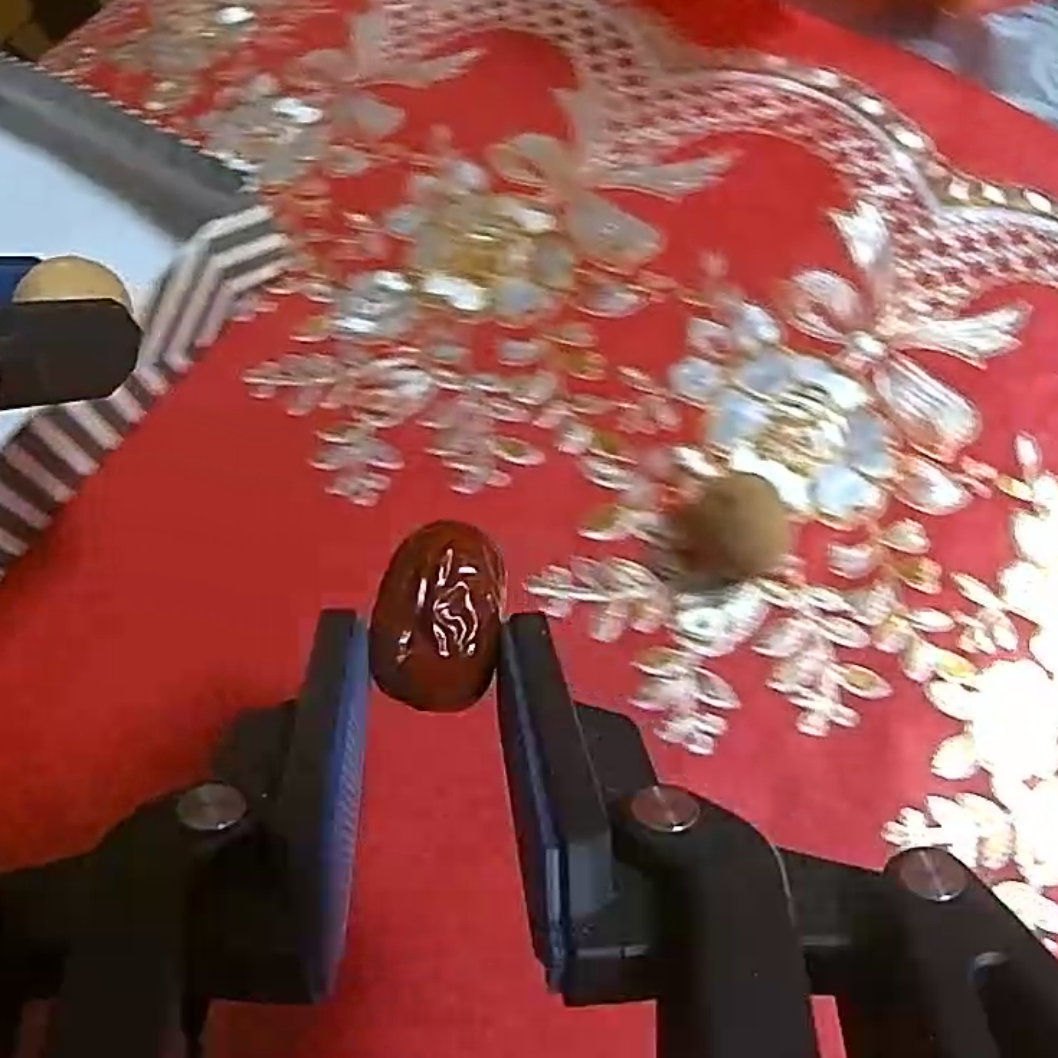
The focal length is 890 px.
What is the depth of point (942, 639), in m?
0.18
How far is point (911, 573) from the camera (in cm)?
19.0
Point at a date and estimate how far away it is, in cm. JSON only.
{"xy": [439, 615], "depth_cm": 11.4}
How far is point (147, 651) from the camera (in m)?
0.22
